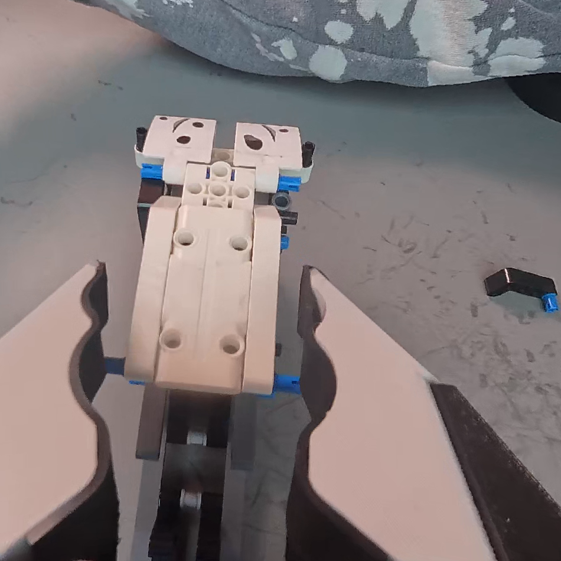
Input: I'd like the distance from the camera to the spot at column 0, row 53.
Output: About 29.3 cm
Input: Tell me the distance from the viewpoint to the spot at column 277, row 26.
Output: About 26.2 cm
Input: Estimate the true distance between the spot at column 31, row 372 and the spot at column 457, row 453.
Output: About 7.7 cm
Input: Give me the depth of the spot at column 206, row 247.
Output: About 14.5 cm
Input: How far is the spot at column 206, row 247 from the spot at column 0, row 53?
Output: About 25.5 cm
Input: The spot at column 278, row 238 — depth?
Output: About 14.9 cm
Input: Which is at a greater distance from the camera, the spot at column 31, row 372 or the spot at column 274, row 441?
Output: The spot at column 274, row 441
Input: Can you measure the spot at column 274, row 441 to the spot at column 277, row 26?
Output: About 20.9 cm
